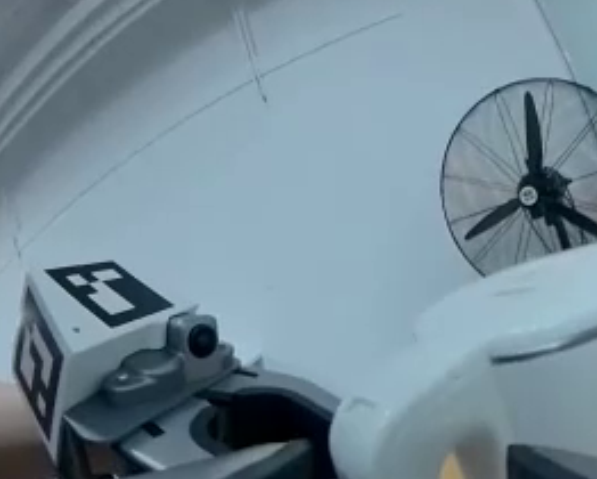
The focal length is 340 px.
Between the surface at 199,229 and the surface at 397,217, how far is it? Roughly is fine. about 107cm
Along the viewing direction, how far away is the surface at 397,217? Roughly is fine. about 155cm
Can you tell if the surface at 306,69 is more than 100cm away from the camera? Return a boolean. true
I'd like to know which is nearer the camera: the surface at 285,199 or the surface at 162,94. the surface at 285,199
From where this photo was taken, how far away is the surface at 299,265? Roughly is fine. about 173cm
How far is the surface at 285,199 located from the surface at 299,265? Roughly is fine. about 34cm
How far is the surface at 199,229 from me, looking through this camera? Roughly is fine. about 195cm
